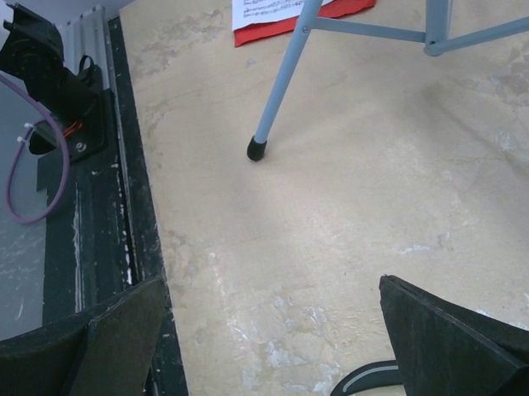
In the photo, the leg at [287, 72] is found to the right of the gripper.
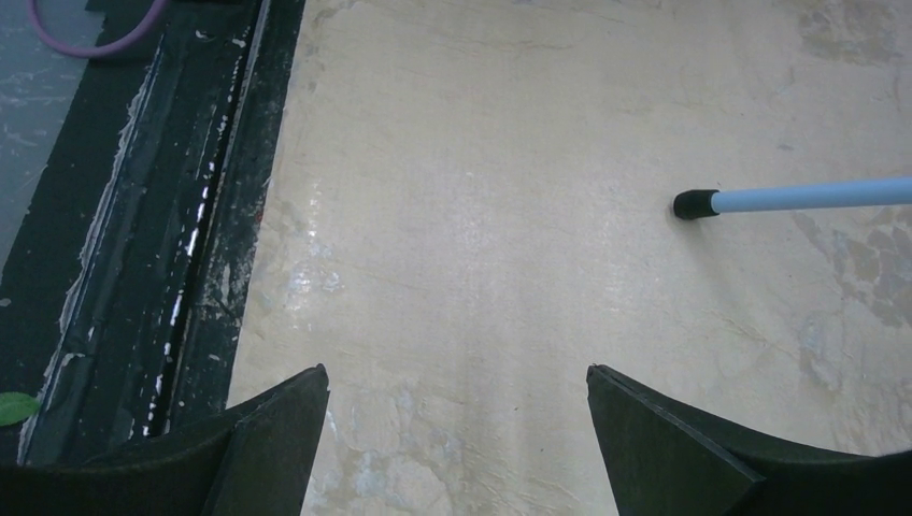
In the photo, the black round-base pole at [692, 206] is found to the right of the gripper.
